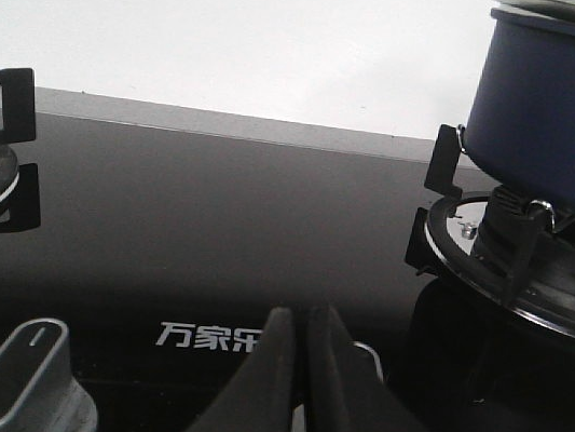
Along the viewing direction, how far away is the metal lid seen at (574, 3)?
Approximately 23.2 centimeters

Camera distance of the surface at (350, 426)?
Approximately 7.2 centimeters

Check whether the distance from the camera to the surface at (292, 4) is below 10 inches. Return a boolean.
False

